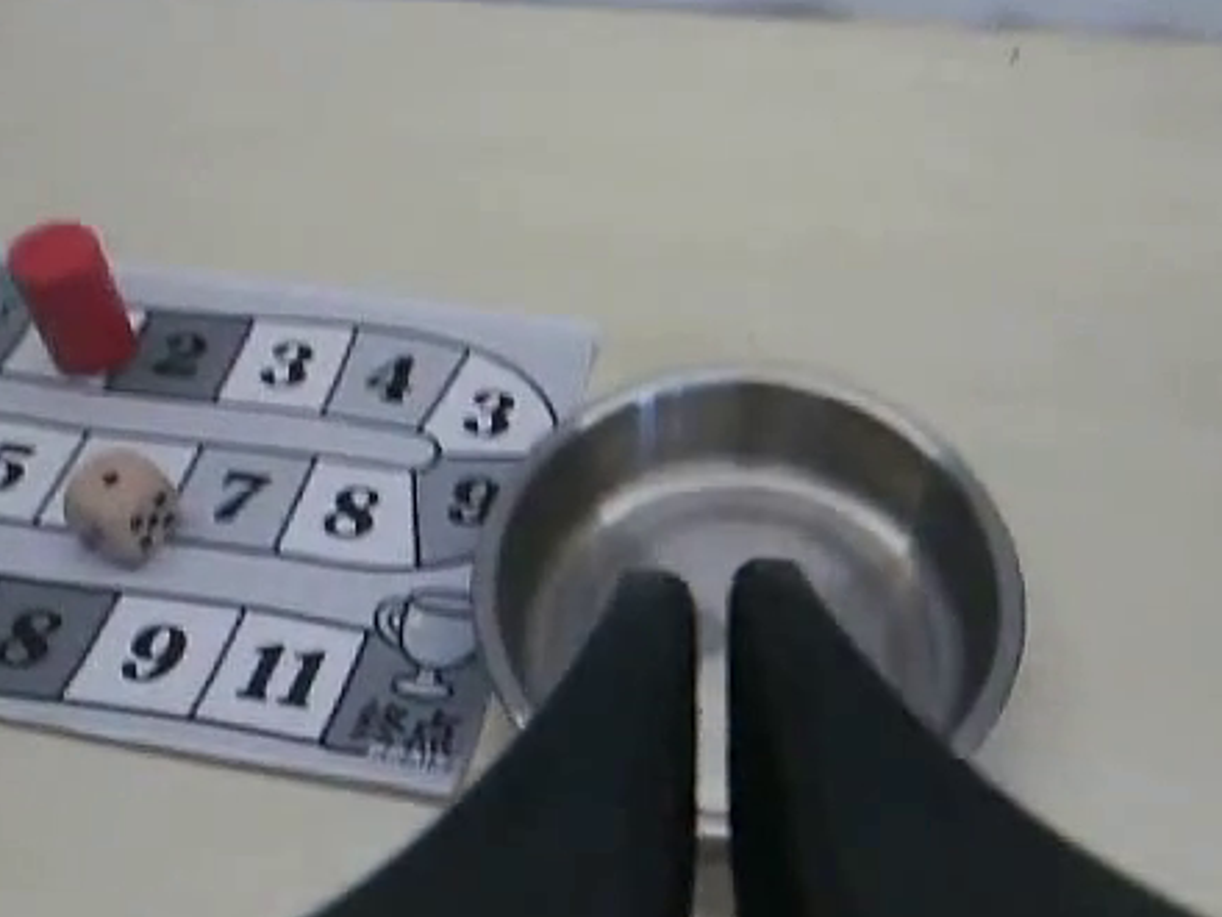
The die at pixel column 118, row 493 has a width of 3.9 cm.
